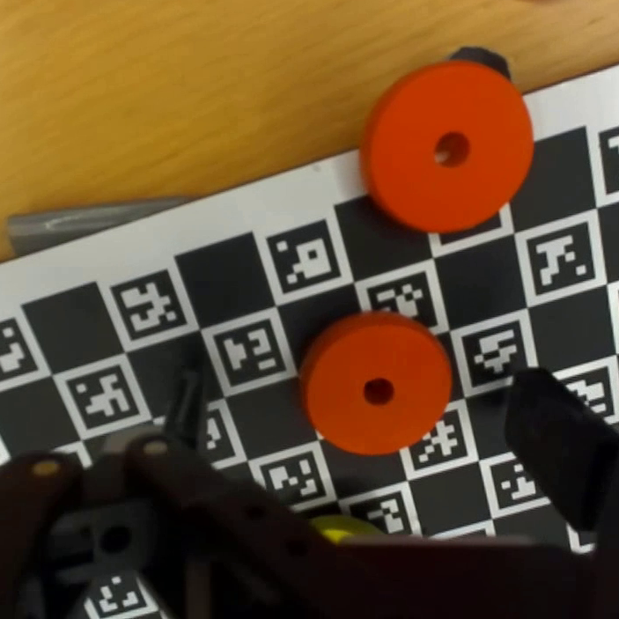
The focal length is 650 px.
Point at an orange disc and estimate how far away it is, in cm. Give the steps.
Position in the image: (376, 378)
Endpoints: (302, 389), (451, 377)
Span in pixels = √((451 - 302)² + (389 - 377)²) = 149 px
Physical span ≈ 3.6 cm
Depth = focal length × physical span / span in pixels = 650 × 3.6 / 149 = 15.7 cm
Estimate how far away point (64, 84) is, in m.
0.166
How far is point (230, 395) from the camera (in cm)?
16.9
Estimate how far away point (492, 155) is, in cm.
14.0
